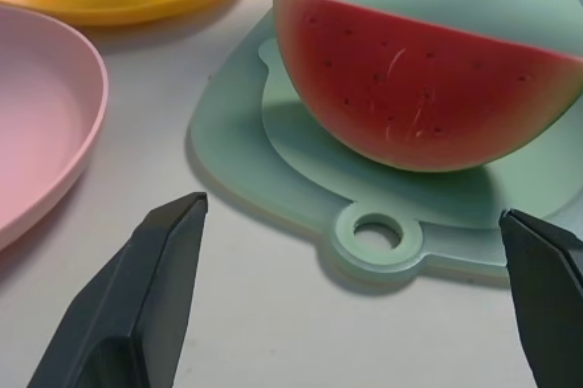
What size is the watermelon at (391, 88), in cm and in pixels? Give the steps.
Real size ≈ 11.5 cm
Opposite edges: (284, 63), (547, 126)
Size in pixels = √((547 − 284)² + (126 − 63)²) = 270 px
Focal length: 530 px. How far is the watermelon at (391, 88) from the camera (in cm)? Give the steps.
Distance from the camera = focal length × real size ÷ size in pixels = 530 × 11.5 ÷ 270 = 22.6 cm
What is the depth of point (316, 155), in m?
0.247
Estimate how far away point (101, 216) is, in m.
0.223
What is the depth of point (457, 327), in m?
0.192
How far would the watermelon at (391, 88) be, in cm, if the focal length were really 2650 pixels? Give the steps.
Distance from the camera = focal length × real size ÷ size in pixels = 2650 × 11.5 ÷ 270 = 112.9 cm
